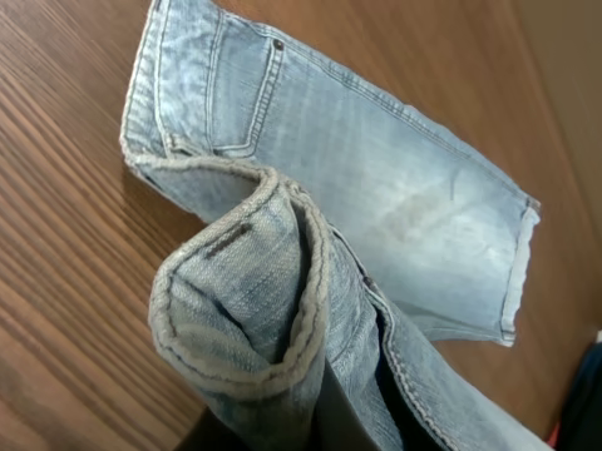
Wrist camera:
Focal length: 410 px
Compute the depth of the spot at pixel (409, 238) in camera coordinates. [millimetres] Approximately 420 millimetres.
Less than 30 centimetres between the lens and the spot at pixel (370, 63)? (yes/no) No.
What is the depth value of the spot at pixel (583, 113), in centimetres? Approximately 55.9 centimetres.
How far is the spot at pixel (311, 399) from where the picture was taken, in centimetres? Approximately 6.9 centimetres.
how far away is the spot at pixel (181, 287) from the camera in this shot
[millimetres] Approximately 79 millimetres.
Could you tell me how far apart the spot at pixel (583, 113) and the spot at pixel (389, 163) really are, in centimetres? Approximately 34.7 centimetres.
